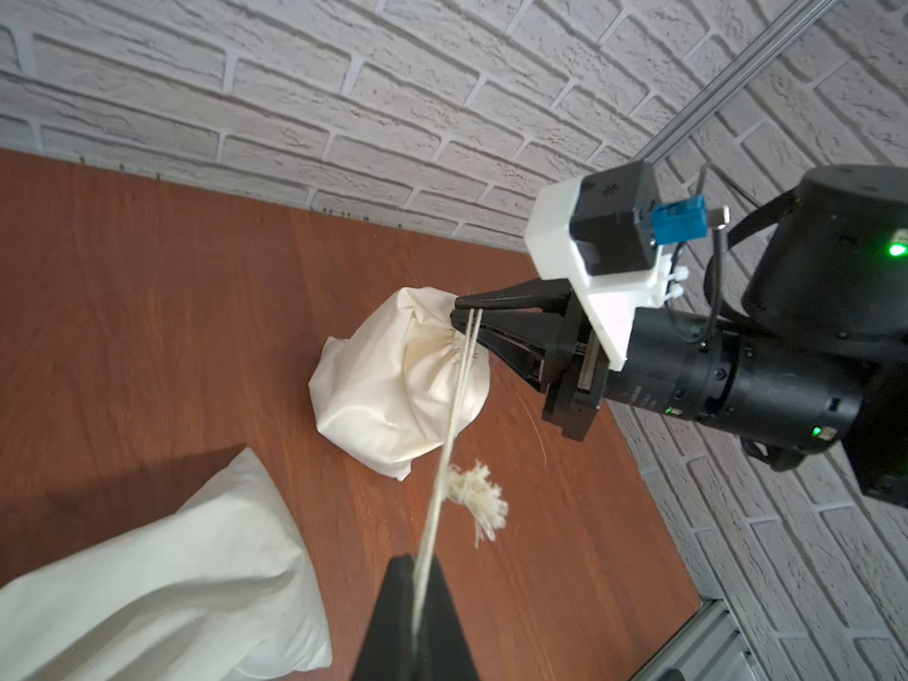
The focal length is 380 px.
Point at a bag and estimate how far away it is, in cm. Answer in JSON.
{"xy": [383, 379], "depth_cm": 30.5}
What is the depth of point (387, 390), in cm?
30.9
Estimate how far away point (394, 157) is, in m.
0.586
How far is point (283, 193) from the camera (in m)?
0.573
